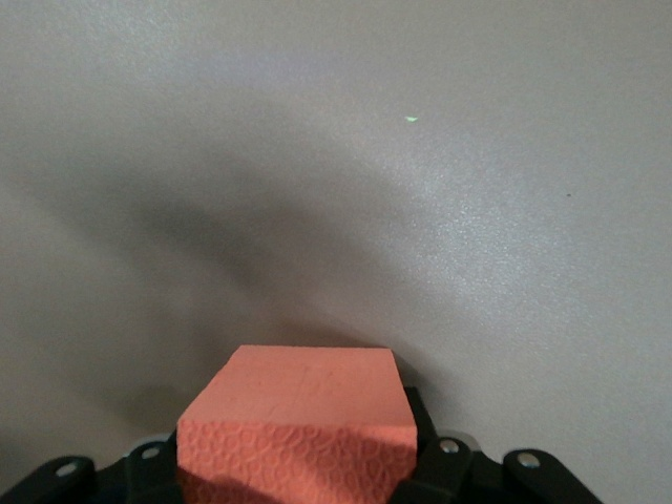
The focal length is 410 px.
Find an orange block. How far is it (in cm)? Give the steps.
Position in the image: (295, 424)
Edge pixels: (177, 424), (414, 424)
Apparent size = 414 - 177 = 237 px
Actual size ~ 5.8 cm
Depth = focal length * actual size / apparent size = 410 * 5.8 / 237 = 10.0 cm
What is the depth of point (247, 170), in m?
0.150
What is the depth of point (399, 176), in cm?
14.8
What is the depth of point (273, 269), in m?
0.153
